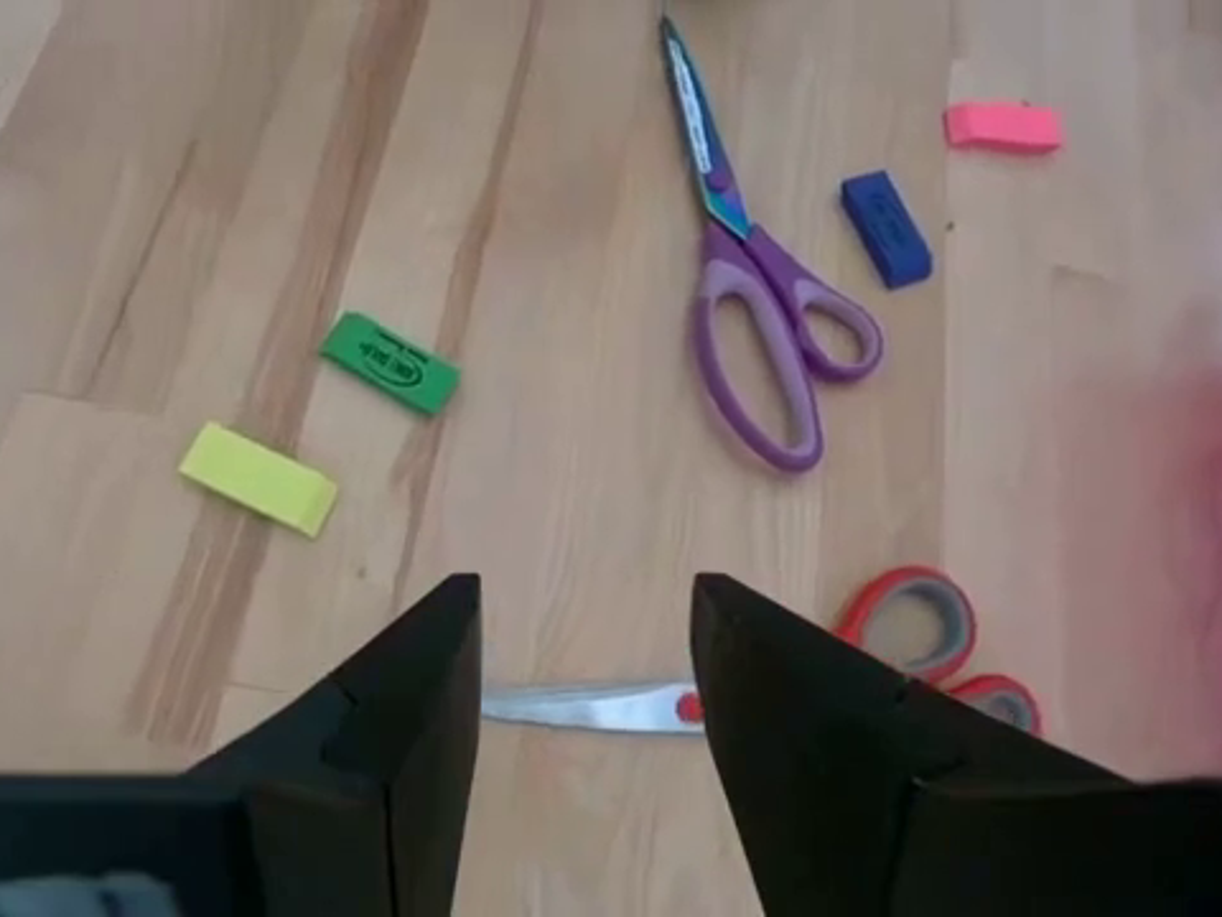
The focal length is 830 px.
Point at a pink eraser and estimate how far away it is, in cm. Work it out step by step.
Location: (996, 126)
Endpoints: (945, 127), (1060, 127)
Size in the image = 1060 - 945 = 115 px
Actual size: about 5.2 cm
Depth = focal length * actual size / size in the image = 830 * 5.2 / 115 = 37.5 cm
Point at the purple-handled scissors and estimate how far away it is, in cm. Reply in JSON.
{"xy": [752, 271], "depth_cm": 31.5}
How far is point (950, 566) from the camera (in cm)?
29.7
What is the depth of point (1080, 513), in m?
0.31
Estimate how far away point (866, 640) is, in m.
0.28
